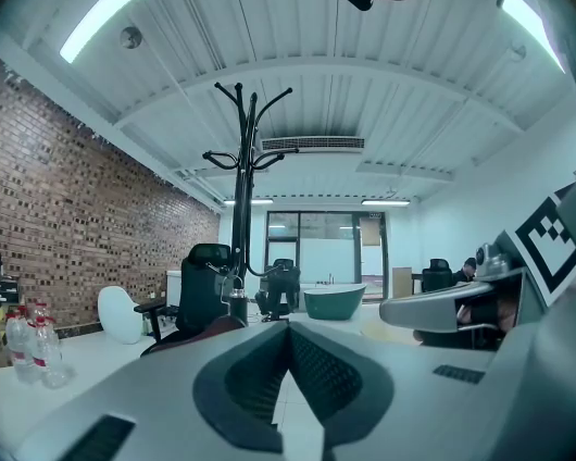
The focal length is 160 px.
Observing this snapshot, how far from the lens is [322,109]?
327.1 cm

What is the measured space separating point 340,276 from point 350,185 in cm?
439.6

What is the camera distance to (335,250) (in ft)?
26.71

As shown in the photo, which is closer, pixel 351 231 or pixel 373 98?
pixel 373 98

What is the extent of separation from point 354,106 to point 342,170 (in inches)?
75.25

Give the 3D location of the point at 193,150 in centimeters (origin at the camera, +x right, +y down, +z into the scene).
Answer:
(-292.7, -251.5, 446.2)

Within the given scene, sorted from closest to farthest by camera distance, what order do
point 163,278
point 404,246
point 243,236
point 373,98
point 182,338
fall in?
point 243,236 → point 182,338 → point 373,98 → point 163,278 → point 404,246

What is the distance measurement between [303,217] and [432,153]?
20.620 feet

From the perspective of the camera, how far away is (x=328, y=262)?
316.94 inches

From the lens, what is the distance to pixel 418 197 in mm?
7008

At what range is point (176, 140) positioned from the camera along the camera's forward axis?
3941 millimetres

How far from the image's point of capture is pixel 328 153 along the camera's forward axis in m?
3.99

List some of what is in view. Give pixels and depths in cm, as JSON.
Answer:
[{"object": "coat stand", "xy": [248, 178], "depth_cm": 81.3}]

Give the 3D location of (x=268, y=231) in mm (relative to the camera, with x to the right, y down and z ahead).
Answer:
(-1019, 25, 8746)

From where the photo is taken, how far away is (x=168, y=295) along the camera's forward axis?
15.246 ft

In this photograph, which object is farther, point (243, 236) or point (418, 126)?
point (418, 126)

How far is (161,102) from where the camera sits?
2383 millimetres

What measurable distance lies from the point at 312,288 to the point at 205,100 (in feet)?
23.98
